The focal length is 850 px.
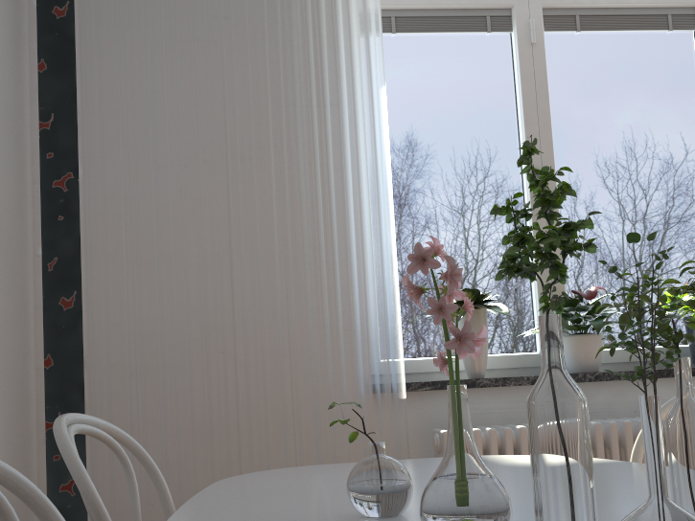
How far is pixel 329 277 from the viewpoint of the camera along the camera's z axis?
9.21 feet

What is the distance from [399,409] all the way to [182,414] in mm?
704

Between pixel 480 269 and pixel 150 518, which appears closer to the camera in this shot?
pixel 150 518

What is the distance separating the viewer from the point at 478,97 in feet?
11.0

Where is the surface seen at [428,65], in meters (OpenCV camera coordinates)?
(0.31, -0.75, 3.34)

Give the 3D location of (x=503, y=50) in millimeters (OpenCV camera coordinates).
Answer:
(606, -818, 3394)

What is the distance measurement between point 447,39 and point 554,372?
270 cm

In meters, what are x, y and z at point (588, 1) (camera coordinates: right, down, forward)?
(0.94, -1.01, 3.43)

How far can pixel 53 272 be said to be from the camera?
2.77 m

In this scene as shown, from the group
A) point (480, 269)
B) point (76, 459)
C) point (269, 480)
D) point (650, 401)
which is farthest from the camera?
point (480, 269)

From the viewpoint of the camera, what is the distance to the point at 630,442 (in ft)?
8.98

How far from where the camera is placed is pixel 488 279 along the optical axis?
3.25 meters

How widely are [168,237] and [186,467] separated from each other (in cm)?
75

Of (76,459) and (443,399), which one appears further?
(443,399)

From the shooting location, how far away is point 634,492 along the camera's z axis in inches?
47.9

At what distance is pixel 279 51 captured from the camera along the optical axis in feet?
9.56

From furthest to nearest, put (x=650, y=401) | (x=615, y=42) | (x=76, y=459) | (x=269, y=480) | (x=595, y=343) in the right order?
(x=615, y=42), (x=595, y=343), (x=269, y=480), (x=76, y=459), (x=650, y=401)

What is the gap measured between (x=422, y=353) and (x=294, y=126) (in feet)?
3.15

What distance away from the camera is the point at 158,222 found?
275 centimetres

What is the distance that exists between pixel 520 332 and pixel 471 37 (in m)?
1.16

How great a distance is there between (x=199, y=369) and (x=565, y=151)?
5.46ft

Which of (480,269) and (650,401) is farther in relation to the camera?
(480,269)

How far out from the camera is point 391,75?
3.31 metres
